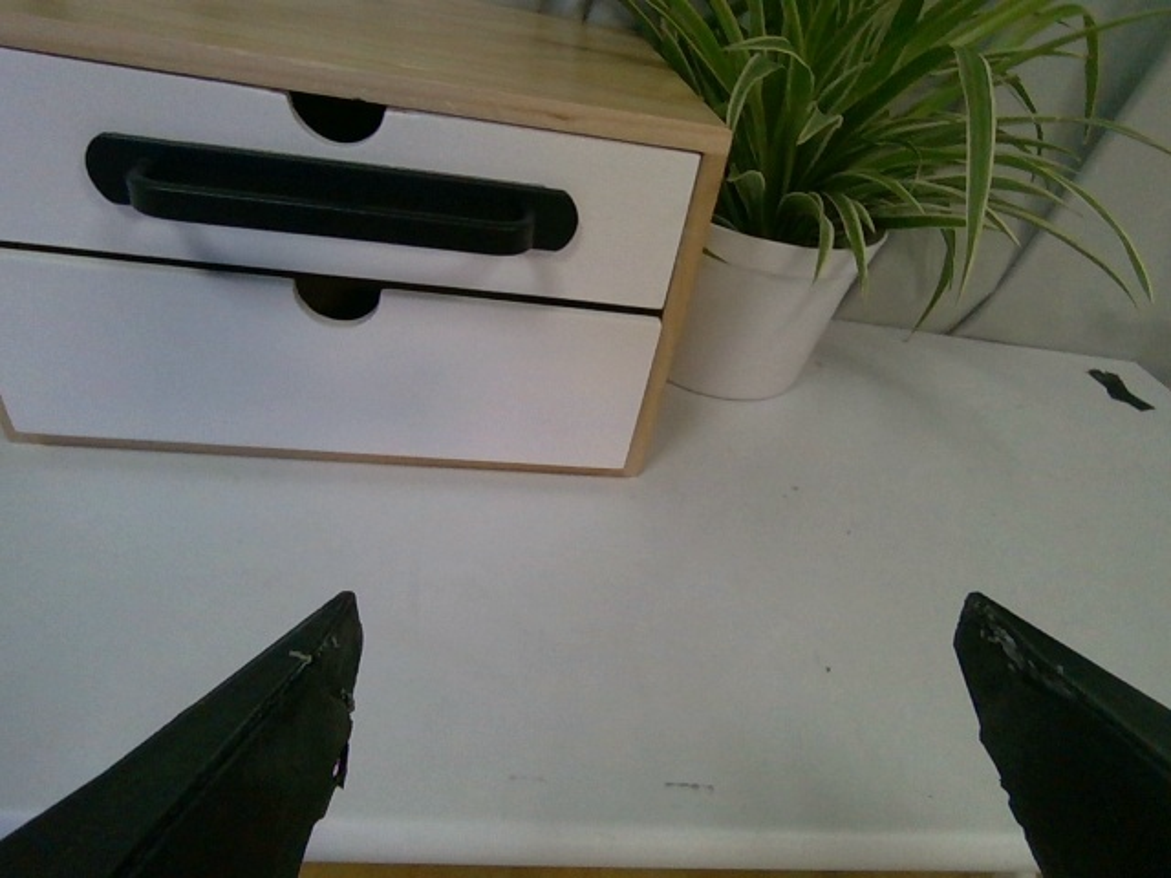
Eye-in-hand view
(1) In this photo, which way should my eyes move to go from the black handle to the leafy green plant, right or left?
Solution: Right
(2) Sweeping your gaze from the left side of the picture, which of the black handle or the leafy green plant would you notice earlier?
Solution: The black handle
